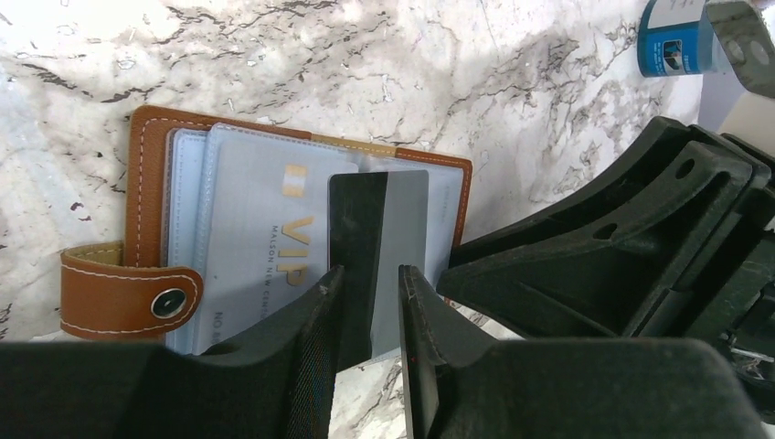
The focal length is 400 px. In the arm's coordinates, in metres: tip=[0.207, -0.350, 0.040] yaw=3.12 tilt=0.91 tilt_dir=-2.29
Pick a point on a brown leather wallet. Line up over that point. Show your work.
Brown leather wallet: pixel (130, 297)
Spot straight below the gripper: (344, 261)
Error right in the image: about -0.075 m
Error up in the image: about 0.009 m, ignoring height (the point only appears below the landing spot because of the viewpoint)
Image right, in the arm's axes = (cos(yaw), sin(yaw)) = (cos(3.12), sin(3.12)) = (-1.000, 0.022)
Image up, in the arm's axes = (-sin(yaw), cos(yaw)) = (-0.022, -1.000)
Move = error right * image right + error up * image up = -0.075 * (-1.000, 0.022) + 0.009 * (-0.022, -1.000) = (0.075, -0.011) m
Target = tip + move = (0.207, -0.350) + (0.075, -0.011) = (0.282, -0.361) m
Distance to move = sqrt(0.075^2 + (-0.011)^2) = 0.076 m
Lined up already (within 0.02 m)? 0.076 >= 0.02, so no
